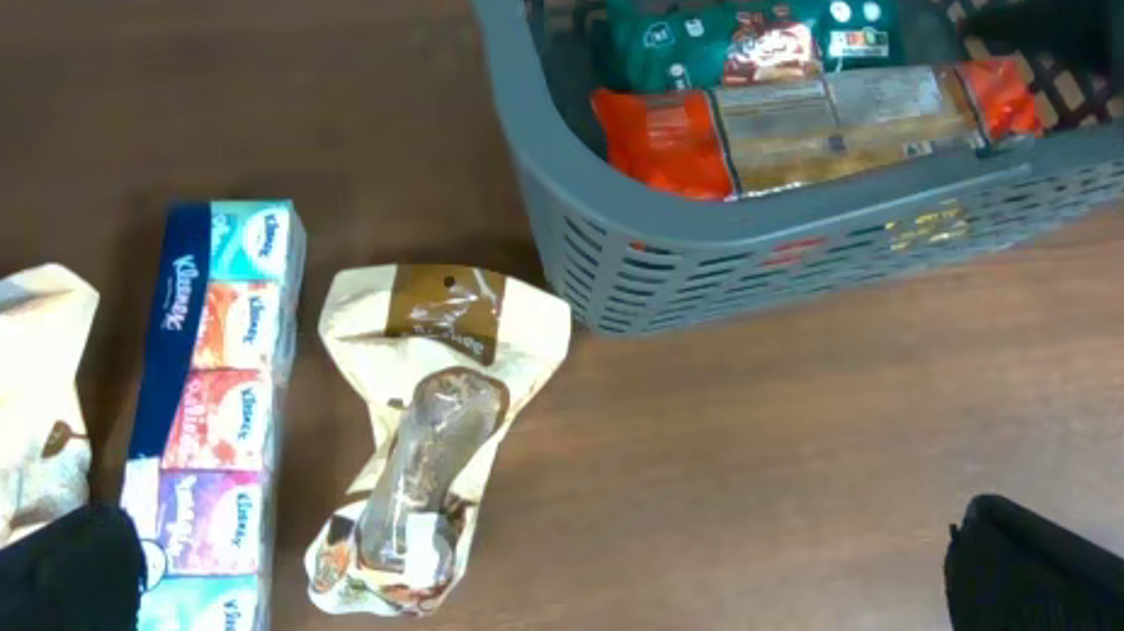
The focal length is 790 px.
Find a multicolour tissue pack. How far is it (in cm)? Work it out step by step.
Pixel: (197, 486)
Endpoints: (132, 438), (274, 452)
Size in the image = √((274 − 132)² + (452 − 438)²) = 143 px
Physical size ≈ 7.4 cm
Depth = focal length × physical size ÷ size in the image = 790 × 7.4 ÷ 143 = 40.9 cm
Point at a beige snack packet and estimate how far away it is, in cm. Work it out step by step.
Pixel: (447, 336)
Endpoints: (427, 613), (449, 267)
Size in the image = √((449 − 427)² + (613 − 267)²) = 347 px
Physical size ≈ 19.3 cm
Depth = focal length × physical size ÷ size in the image = 790 × 19.3 ÷ 347 = 43.9 cm
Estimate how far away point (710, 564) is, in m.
0.475
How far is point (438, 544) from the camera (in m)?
0.421
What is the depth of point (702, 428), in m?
0.507
